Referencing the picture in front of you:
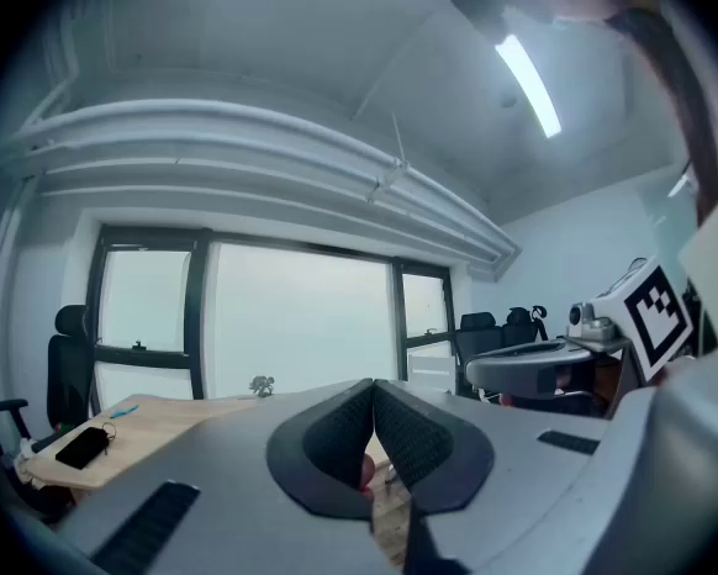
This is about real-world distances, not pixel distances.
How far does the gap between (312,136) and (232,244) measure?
37.82 inches

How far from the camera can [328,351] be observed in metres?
1.447

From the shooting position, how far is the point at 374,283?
69.56 inches

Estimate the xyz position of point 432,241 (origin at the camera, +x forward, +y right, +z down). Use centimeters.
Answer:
(180.3, 75.3, -48.2)

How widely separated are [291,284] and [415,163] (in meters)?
1.883

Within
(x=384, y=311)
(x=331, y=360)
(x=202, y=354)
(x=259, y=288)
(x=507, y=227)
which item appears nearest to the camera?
(x=202, y=354)

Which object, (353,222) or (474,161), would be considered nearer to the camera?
(353,222)

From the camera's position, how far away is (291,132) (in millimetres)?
698

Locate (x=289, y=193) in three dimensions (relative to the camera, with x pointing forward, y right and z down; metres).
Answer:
(1.152, -0.475, -0.641)

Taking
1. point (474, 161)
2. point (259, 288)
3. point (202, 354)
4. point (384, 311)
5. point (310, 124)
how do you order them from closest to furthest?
point (310, 124)
point (202, 354)
point (259, 288)
point (384, 311)
point (474, 161)

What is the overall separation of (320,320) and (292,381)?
0.521 m

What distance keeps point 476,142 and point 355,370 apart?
298.4 centimetres

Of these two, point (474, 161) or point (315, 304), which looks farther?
point (474, 161)

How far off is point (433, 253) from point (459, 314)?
2.855 feet

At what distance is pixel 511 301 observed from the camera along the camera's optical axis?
2.192 m

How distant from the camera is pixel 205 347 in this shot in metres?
1.025

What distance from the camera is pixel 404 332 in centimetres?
172.6

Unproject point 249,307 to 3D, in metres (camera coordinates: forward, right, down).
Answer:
(1.231, -0.785, 0.143)

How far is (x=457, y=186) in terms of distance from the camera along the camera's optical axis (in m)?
2.242

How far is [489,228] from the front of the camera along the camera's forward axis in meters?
1.621

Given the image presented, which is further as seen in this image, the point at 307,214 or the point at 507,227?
the point at 507,227

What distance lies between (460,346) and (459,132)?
242.1cm

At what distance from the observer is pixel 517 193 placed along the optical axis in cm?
210.4
